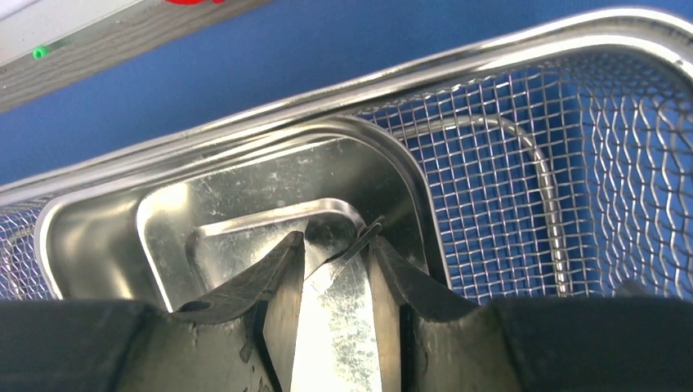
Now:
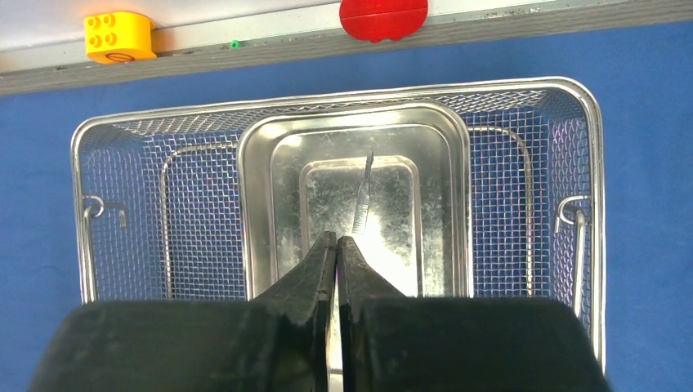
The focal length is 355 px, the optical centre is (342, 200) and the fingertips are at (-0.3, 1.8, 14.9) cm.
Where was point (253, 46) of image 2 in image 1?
[54, 54]
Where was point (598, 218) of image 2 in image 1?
out of view
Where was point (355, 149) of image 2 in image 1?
[254, 196]
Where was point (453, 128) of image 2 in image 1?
[395, 148]
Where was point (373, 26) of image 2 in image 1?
out of view
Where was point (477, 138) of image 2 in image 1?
[441, 145]
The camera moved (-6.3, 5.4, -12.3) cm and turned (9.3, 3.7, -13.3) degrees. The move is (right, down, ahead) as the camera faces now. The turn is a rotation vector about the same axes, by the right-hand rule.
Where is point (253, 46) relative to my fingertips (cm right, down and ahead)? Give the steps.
In image 1: (54, 54)
Lens distortion: small
Corrected for the turn = (54, 54) rotated by (-9.3, -3.7, 13.3) degrees = (70, 49)
Shift in x = 70 − 253 = -183 px
Pixels from centre = 70 − 342 = -272 px
Depth = (focal length × move right − pixels from centre × move ahead) ÷ shift = (355 × (-6.3) − (-272) × (-12.3)) ÷ (-183) = (-2236.5 − 3345.6) ÷ (-183) = -5582.1 ÷ (-183) = 30.5 cm
Right of the camera = (x − centre x) × depth ÷ focal length = (253 − 342) × 30.5 ÷ 355 = -7.6 cm
Down from the camera = (y − centre y) × depth ÷ focal length = (46 − 200) × 30.5 ÷ 355 = -13.2 cm
From the fingertips = (right, down, depth) − fingertips = (-7.6, -13.2, 30.5) − (-0.3, 1.8, 14.9) = (-7.3, -15.0, 15.6) cm
If I closed now, would that point be between the fingertips? no
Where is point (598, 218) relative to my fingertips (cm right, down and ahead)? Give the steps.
In image 1: out of view, so can't triangulate
Depth by eye ≈ 19.0 cm
Right of the camera ≈ 13.9 cm
Down from the camera ≈ 1.0 cm
From the fingertips = (right, down, depth) − fingertips = (13.9, 1.0, 19.0) − (-0.3, 1.8, 14.9) = (14.2, -0.8, 4.1) cm
If I closed now, would that point be between the fingertips? no
